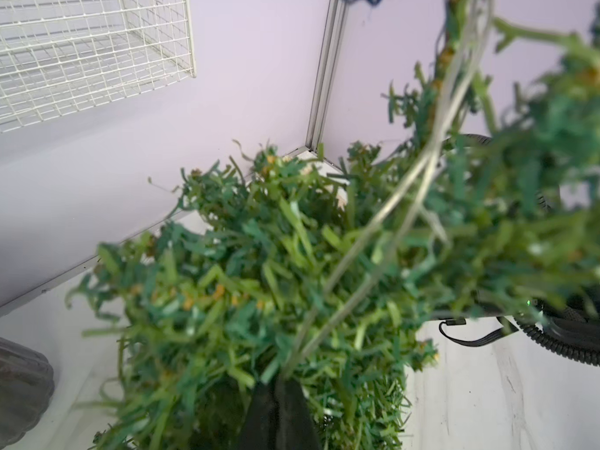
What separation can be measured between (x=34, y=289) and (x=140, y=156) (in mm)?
260

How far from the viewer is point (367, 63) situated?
63.6 cm

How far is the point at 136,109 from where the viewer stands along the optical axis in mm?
428

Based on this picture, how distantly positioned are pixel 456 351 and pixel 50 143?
2.156ft

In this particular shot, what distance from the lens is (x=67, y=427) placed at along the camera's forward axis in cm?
34.0

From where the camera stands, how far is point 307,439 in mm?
66

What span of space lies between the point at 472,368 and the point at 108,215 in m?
0.634

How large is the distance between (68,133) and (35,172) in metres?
0.066

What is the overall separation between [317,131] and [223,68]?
1.163 ft

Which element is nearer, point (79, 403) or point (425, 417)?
point (79, 403)

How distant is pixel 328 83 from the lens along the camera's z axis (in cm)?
71.5

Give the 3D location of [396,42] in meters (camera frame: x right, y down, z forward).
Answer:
(0.186, -0.333, 0.579)

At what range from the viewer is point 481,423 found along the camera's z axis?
42.4 centimetres

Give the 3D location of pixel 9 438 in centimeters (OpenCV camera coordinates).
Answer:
(-32.2, 22.2, 30.9)

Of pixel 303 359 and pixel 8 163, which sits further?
pixel 8 163

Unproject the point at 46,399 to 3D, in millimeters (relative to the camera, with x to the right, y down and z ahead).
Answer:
(-308, 199, 342)

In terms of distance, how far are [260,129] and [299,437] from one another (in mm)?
644

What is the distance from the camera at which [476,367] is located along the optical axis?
18.73 inches

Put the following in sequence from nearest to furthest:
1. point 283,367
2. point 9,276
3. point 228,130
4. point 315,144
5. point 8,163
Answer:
point 283,367, point 8,163, point 9,276, point 228,130, point 315,144

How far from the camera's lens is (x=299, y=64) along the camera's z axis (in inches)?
25.05

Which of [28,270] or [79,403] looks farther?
[28,270]

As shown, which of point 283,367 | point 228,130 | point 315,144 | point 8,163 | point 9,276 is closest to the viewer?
point 283,367

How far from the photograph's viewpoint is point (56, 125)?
1.186ft
